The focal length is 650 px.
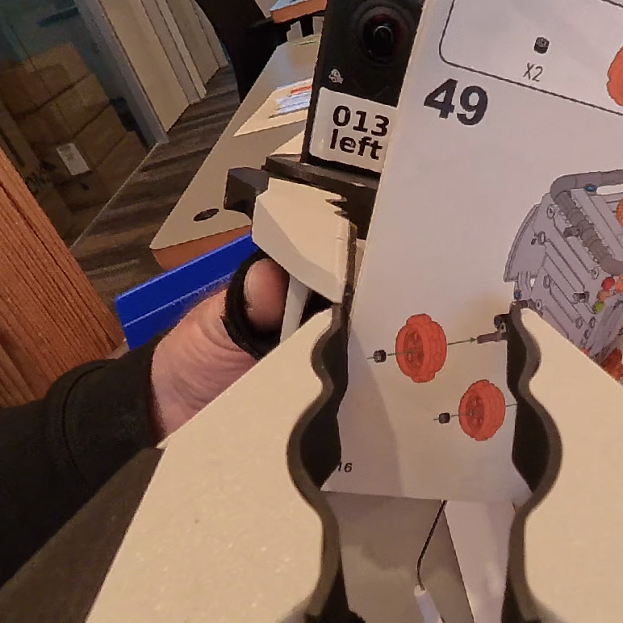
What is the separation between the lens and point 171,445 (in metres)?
0.096

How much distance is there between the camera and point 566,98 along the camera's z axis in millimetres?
133

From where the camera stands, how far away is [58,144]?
3795 millimetres

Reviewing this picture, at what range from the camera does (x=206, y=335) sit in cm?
33.3

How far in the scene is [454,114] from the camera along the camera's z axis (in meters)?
0.132

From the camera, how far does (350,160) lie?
297 millimetres

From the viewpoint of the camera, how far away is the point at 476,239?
14.1 centimetres
